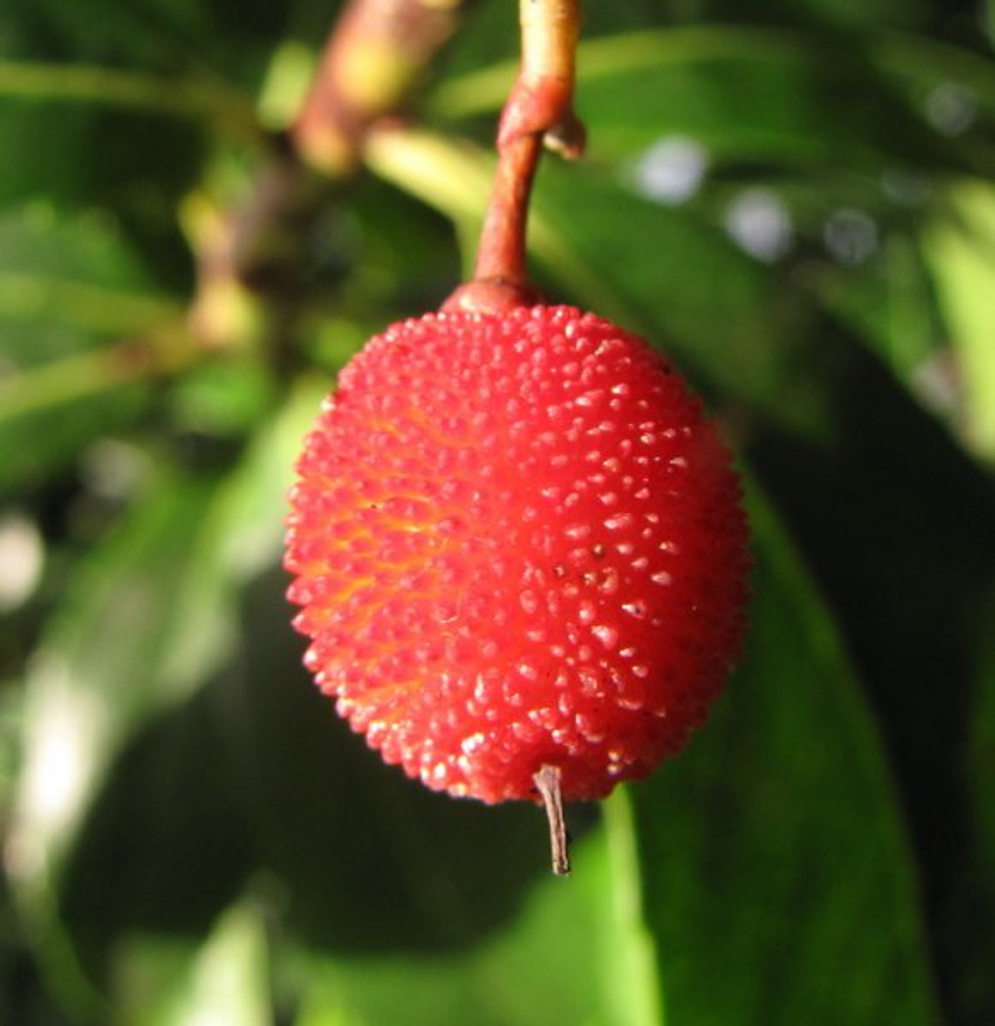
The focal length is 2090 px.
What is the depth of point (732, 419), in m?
0.12
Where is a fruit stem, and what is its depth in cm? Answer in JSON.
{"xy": [554, 818], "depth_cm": 8.0}
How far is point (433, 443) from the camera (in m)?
0.08
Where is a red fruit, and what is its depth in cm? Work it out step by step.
Position in the image: (518, 553)
Endpoints: (460, 313), (576, 796)
Size in pixels = √((576 − 460)² + (796 − 313)²) = 497 px
Actual size ≈ 1.9 cm
Distance from the camera = focal length × actual size ÷ size in pixels = 2090 × 1.9 ÷ 497 = 8.0 cm
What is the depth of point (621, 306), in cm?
11.8
